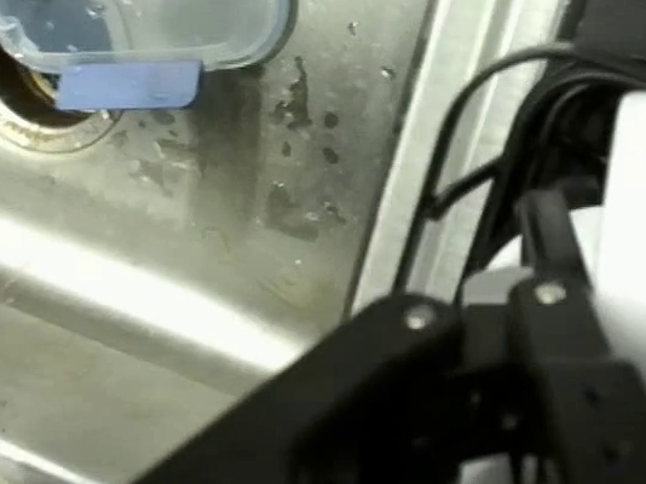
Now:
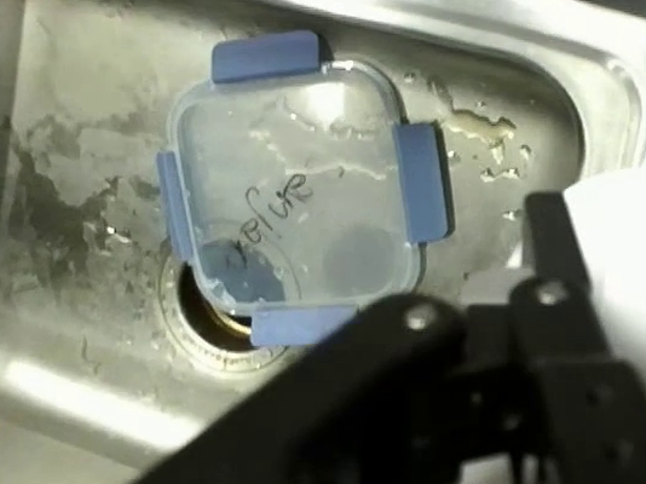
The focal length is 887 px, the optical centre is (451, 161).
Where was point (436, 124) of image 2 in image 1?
out of view
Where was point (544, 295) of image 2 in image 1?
on the gripper
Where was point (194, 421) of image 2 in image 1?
out of view
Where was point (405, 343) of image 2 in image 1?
on the gripper
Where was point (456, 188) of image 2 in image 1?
out of view
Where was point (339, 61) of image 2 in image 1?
out of view
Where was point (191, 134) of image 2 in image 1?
out of view
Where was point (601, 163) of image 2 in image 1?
out of view
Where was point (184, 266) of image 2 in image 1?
out of view
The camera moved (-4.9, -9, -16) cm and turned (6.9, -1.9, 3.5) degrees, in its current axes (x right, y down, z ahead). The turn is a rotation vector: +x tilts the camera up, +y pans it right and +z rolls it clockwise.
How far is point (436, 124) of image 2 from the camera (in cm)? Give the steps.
Same point in image 1: out of view, so can't triangulate
Depth by eye ≈ 59.8 cm
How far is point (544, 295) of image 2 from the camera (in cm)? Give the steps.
Same point in image 1: it moves with the camera, so can't triangulate
Depth by eye ≈ 12.6 cm
